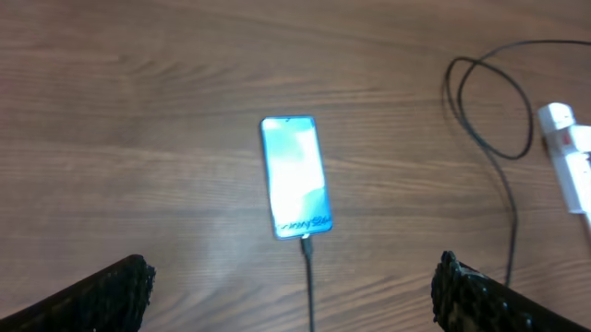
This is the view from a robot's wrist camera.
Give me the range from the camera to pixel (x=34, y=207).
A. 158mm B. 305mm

B. 305mm

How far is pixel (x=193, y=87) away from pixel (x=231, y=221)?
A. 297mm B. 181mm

B. 181mm

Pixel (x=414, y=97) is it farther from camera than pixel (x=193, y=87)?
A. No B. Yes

B. Yes

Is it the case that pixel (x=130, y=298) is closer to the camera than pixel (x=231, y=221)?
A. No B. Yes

B. Yes

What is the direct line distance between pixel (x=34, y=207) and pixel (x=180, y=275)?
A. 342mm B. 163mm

B. 163mm

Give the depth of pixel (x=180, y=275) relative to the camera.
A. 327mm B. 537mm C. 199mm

A. 327mm

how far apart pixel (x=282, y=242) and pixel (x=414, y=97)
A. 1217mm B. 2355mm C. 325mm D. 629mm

C. 325mm

